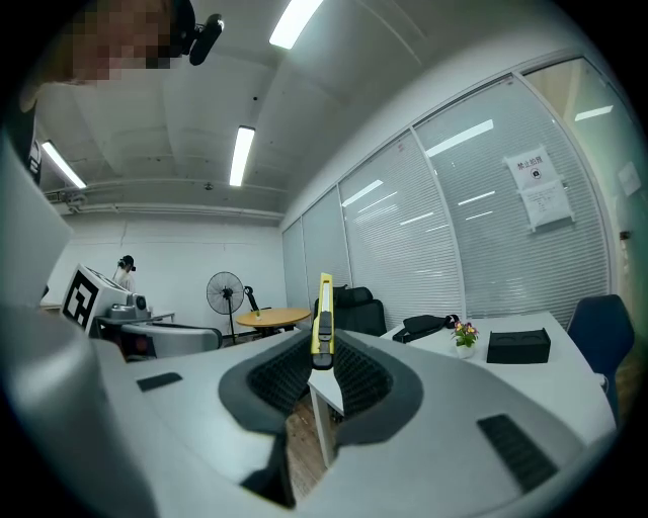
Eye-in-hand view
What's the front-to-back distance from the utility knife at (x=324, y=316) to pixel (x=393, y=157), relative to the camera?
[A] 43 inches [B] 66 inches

[A] 43 inches

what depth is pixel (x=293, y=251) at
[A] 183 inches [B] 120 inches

[B] 120 inches

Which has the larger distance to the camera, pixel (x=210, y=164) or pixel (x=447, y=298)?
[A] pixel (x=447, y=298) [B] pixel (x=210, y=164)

[B] pixel (x=210, y=164)

